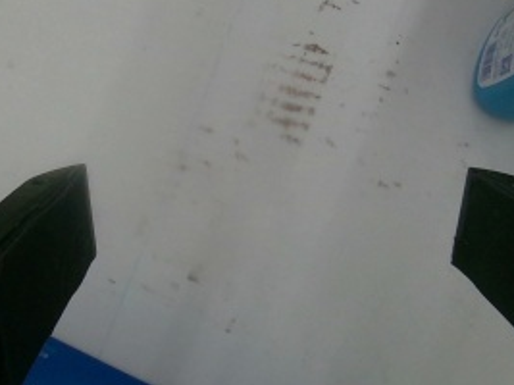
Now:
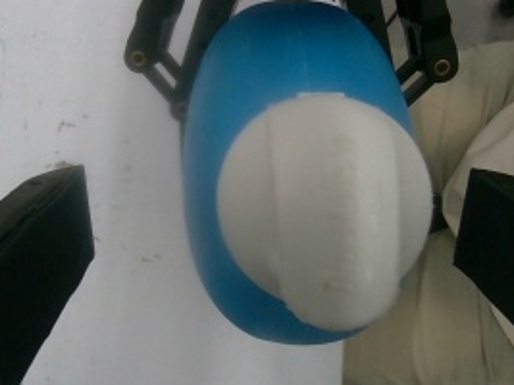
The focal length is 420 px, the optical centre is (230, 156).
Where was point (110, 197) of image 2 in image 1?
[361, 101]
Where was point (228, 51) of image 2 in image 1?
moved
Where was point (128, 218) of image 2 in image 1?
[375, 131]
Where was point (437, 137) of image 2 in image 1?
out of view
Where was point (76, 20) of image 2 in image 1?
out of view
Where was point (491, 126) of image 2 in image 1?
out of view
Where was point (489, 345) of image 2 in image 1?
out of view
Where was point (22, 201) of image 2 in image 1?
on the gripper
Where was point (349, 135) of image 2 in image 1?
out of view
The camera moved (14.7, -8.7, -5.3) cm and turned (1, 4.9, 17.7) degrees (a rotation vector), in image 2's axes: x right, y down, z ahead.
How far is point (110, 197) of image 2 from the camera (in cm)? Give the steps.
Match in image 1: (361, 101)
Lens distortion: small
Without the rotation = (361, 101) rotated by (-1, -4.9, -17.7) degrees = (302, 78)
Parallax in x = 302 − 110 = 192 px
Pixels from centre = 302 − 230 = 72 px
Depth = (focal length × move right − pixels from centre × move ahead) ÷ parallax = (420 × 14.7 − 72 × (-5.3)) ÷ 192 = (6174 − (-381.6)) ÷ 192 = 6555.6 ÷ 192 = 34.1 cm
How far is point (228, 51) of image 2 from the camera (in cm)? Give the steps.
Match in image 1: it moved, so can't triangulate
Depth by eye ≈ 9.5 cm
